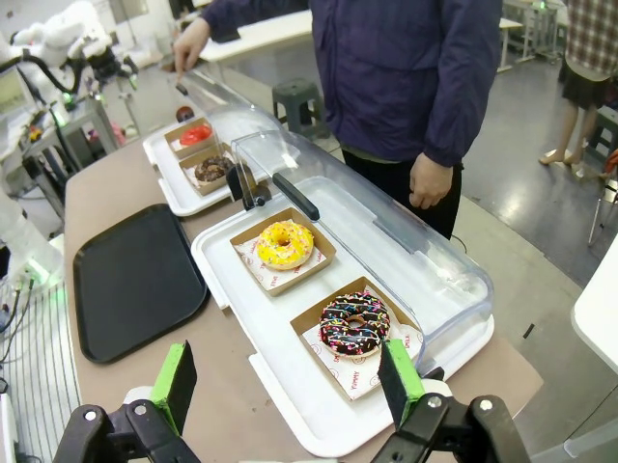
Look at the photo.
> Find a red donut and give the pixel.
(196, 133)
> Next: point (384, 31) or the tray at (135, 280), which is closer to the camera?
point (384, 31)
